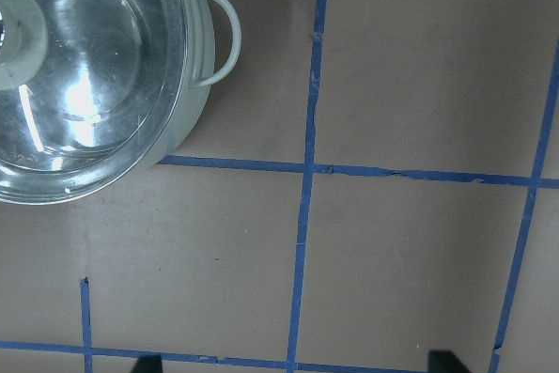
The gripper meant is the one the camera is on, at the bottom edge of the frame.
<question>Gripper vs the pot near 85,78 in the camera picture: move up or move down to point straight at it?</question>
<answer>Head up to aim at the pot near 85,78.</answer>
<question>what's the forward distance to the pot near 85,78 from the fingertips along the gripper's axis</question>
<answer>24.4 cm or so.</answer>
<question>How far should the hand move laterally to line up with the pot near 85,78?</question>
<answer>I'd say 16.9 cm to the left.</answer>
